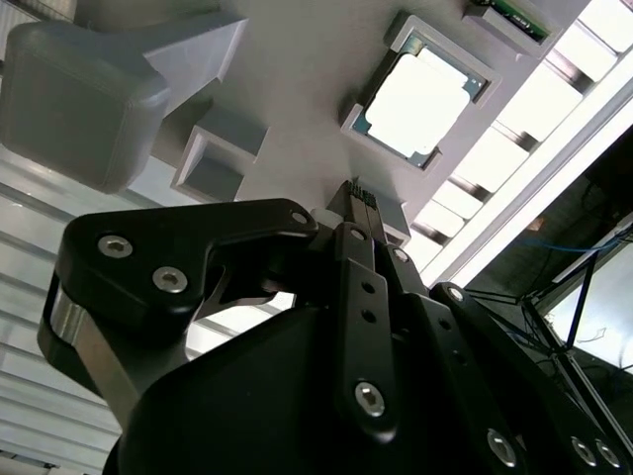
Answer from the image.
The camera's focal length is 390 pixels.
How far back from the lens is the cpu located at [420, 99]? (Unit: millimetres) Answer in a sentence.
From where the picture was taken, the cpu located at [420, 99] is about 198mm away.
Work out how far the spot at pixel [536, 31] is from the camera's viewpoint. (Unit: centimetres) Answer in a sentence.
The spot at pixel [536, 31] is at a depth of 17.3cm.
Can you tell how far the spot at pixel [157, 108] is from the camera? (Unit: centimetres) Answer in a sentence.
In camera coordinates, the spot at pixel [157, 108] has a depth of 8.7cm.
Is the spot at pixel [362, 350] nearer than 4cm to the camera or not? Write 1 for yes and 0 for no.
0
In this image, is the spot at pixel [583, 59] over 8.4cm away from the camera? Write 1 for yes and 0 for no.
1
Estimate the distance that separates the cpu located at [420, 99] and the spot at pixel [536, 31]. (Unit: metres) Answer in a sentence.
Measured in 3D, the distance from the cpu located at [420, 99] to the spot at pixel [536, 31] is 0.056m.
